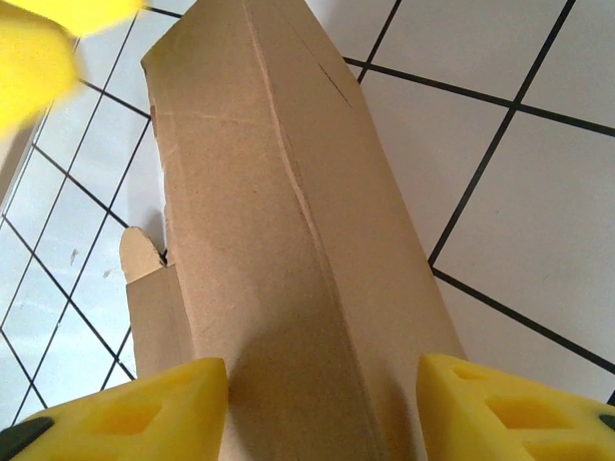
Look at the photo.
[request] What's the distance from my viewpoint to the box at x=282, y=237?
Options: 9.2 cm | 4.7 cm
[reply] 9.2 cm
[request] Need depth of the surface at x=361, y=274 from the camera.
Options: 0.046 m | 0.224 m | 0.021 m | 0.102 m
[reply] 0.102 m
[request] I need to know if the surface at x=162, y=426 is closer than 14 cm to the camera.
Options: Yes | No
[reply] Yes
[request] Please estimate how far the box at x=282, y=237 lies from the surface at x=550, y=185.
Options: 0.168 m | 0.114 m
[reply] 0.168 m
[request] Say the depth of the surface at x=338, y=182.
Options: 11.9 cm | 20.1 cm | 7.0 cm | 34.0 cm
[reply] 11.9 cm
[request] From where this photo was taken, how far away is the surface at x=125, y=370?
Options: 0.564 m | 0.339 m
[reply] 0.339 m
